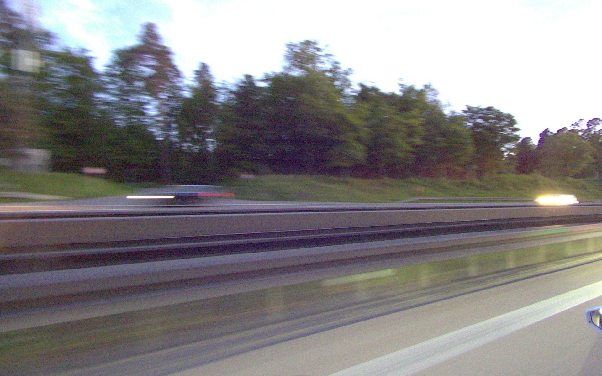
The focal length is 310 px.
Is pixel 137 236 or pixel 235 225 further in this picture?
pixel 235 225

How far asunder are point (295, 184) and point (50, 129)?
40624 millimetres

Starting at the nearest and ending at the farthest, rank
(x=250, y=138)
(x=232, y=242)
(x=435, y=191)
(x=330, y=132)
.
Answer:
(x=232, y=242) → (x=250, y=138) → (x=330, y=132) → (x=435, y=191)

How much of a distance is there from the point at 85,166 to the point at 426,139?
201ft

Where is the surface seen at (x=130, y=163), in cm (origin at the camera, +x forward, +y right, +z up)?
(5767, -3230, 487)

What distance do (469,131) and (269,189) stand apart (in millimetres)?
39893

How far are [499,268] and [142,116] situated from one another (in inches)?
2743

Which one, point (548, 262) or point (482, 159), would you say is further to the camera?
point (482, 159)

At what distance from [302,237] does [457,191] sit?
48.6 m

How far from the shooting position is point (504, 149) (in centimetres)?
6391

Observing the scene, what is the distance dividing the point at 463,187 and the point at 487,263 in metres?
51.8

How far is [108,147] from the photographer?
51529 mm

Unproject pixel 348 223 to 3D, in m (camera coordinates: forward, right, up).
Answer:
(3.90, 0.57, -0.40)

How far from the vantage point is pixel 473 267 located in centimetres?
628

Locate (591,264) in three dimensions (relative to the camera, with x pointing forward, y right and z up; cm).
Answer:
(630, 588, -147)

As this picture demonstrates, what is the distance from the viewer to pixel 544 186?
65.5 metres

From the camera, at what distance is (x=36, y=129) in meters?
26.2

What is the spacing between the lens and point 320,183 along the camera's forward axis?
123 ft

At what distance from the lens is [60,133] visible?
4765 cm

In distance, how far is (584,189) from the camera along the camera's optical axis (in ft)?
237

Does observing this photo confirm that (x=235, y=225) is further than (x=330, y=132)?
No

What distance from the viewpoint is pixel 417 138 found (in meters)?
47.4

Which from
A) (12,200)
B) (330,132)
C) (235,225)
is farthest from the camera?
(330,132)
